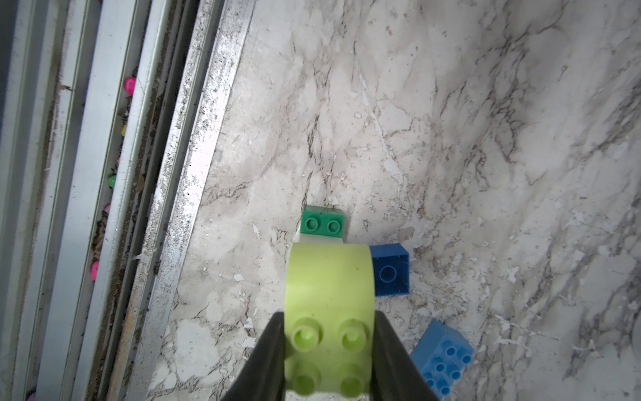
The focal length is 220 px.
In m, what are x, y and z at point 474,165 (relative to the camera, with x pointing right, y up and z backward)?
(0.124, 0.026, -0.183)

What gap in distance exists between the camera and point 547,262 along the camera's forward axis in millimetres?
200

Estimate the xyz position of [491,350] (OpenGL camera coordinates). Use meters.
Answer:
(0.162, -0.134, -0.214)

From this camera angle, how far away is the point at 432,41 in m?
0.167

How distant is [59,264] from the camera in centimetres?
18.0

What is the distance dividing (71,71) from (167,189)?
9.4cm

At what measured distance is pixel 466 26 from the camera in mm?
166

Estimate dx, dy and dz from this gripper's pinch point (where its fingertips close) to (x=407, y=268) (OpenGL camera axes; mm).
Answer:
(65, 1, -76)

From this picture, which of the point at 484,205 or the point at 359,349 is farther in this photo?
the point at 484,205

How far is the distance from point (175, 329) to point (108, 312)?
5.9cm

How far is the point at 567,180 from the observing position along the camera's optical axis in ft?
0.617

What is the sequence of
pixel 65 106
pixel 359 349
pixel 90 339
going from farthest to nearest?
pixel 90 339, pixel 65 106, pixel 359 349

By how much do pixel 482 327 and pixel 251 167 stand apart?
0.814ft

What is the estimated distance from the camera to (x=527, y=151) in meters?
0.183

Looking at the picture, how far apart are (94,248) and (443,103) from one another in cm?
30.2

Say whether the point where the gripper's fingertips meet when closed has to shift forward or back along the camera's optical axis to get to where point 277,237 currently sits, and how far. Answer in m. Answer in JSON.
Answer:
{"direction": "forward", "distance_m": 0.092}

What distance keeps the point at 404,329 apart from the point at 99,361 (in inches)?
11.04

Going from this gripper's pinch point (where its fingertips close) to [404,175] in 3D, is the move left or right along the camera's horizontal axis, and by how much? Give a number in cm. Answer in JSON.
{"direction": "right", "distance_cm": 6.7}

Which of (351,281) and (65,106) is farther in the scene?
(65,106)

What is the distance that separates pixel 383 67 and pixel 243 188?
0.138 m

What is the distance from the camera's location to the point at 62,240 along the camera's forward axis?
0.580 feet

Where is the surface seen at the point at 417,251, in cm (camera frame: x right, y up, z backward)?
(8.3, -4.2, -19.4)

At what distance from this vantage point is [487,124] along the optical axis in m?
0.178

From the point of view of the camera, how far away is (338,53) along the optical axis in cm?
16.6

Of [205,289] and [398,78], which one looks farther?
[205,289]

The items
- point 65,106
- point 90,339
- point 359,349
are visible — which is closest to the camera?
point 359,349

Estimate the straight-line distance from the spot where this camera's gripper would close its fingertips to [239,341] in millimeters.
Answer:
147
